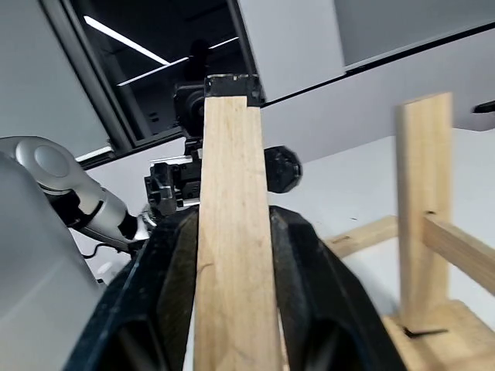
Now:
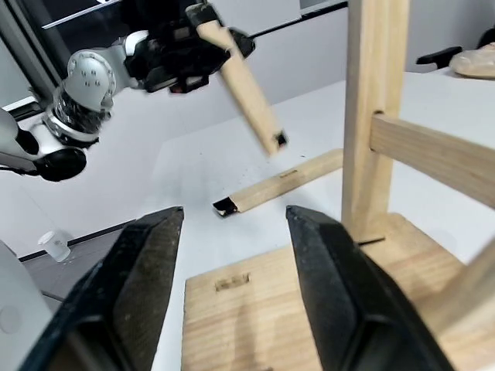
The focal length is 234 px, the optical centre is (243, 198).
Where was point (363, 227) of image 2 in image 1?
[422, 317]
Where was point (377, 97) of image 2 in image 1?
[427, 201]
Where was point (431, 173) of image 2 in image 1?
[487, 287]
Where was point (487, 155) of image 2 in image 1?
out of view
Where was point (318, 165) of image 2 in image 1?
[369, 231]
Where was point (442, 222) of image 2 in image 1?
out of view
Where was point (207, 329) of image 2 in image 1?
out of view
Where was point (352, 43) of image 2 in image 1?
[401, 158]
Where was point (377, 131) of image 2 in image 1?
[430, 230]
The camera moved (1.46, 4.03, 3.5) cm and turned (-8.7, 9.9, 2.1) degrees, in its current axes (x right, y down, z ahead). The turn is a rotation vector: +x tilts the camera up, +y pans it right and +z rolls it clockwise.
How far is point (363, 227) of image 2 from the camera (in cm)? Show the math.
Match in image 1: (422, 317)
Lens distortion: small
Corrected for the turn = (422, 317) rotated by (8.7, -9.9, -2.1) degrees = (360, 261)
Parallax in y = 261 - 227 = 34 px
Pixels from centre = 261 - 198 = 63 px
Depth = (focal length * move down - pixels from centre * move ahead) / parallax = (234 * 4.03 - 63 * 3.5) / 34 = (943.02 - 220.5) / 34 = 722.52 / 34 = 21.3 cm
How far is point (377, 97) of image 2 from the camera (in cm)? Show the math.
Match in image 1: (427, 201)
Lens distortion: small
Corrected for the turn = (427, 201) rotated by (8.7, -9.9, -2.1) degrees = (370, 161)
Parallax in y = 161 - 97 = 64 px
Pixels from centre = 161 - 198 = -37 px
Depth = (focal length * move down - pixels from centre * move ahead) / parallax = (234 * 4.03 - (-37) * 3.5) / 64 = (943.02 - (-129.5)) / 64 = 1072.52 / 64 = 16.8 cm
